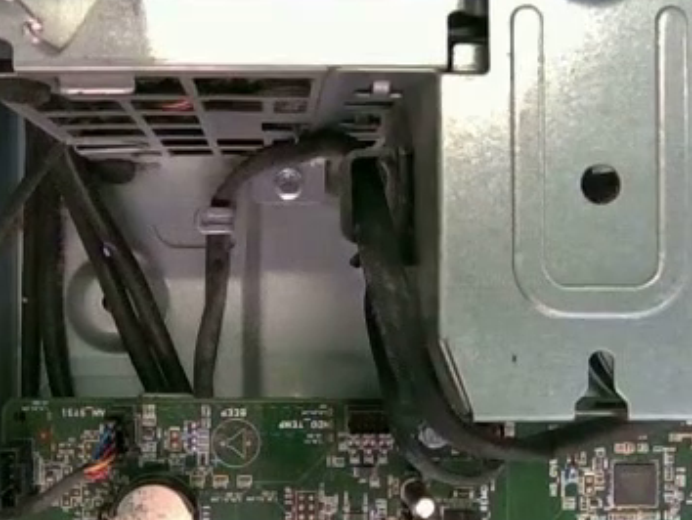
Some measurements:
Along the viewing direction, how far away is the grey metal drive cage seen at (605,133)? (Unit: cm) Roughly is fine. Just the number.
12
Along the viewing direction, how far away is point (646,237)? (Unit: cm) Roughly is fine. Just the number.
12
Along the viewing direction, how far away is point (489,356)? (Unit: cm) Roughly is fine. Just the number.
12
Along the viewing direction, how far away is point (133,401)? (Unit: cm) Roughly is fine. Just the number.
19
Along the viewing direction, how far away is point (522,229)? (Unit: cm) Roughly is fine. Just the number.
12
Along the viewing direction, how far away is point (524,128)? (Unit: cm) Roughly is fine. Just the number.
12
I need to know if point (444,180) is closer than 5.2cm to the camera.
No
